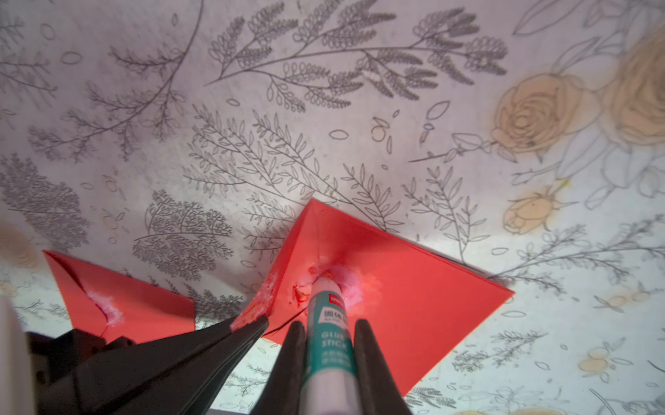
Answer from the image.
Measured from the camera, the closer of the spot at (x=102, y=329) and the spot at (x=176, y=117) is the spot at (x=176, y=117).
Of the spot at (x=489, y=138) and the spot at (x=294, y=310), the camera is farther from the spot at (x=294, y=310).
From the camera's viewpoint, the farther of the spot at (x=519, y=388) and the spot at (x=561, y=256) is the spot at (x=519, y=388).
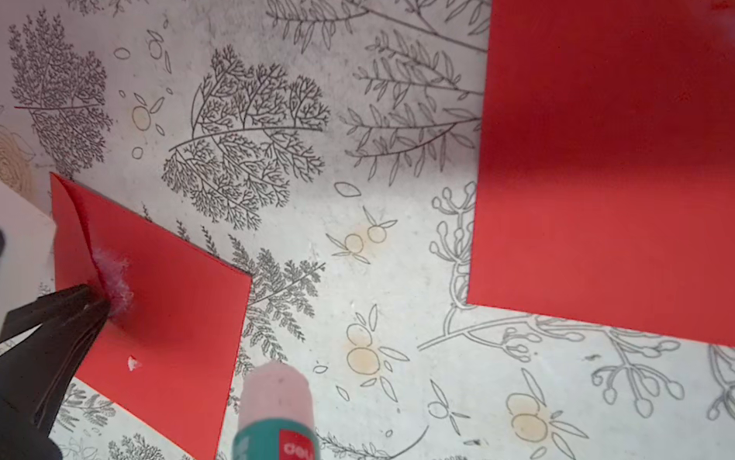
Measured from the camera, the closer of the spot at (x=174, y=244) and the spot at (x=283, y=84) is the spot at (x=283, y=84).
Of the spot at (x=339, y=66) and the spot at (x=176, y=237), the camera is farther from the spot at (x=176, y=237).
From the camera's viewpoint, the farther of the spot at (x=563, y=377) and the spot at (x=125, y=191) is the spot at (x=125, y=191).
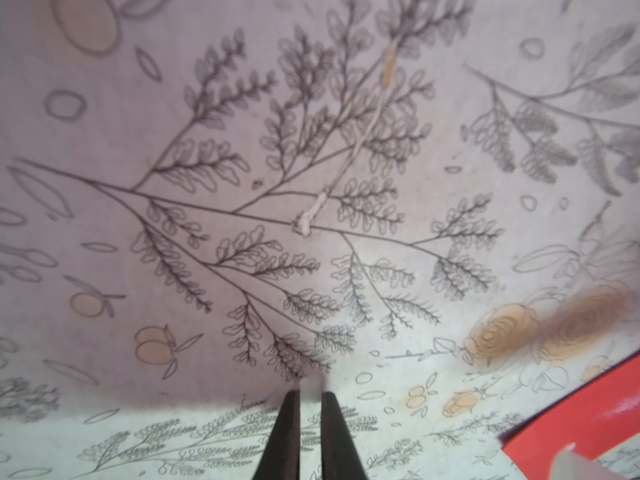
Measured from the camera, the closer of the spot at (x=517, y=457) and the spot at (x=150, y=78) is the spot at (x=150, y=78).
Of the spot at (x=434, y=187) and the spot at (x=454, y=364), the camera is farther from the spot at (x=454, y=364).
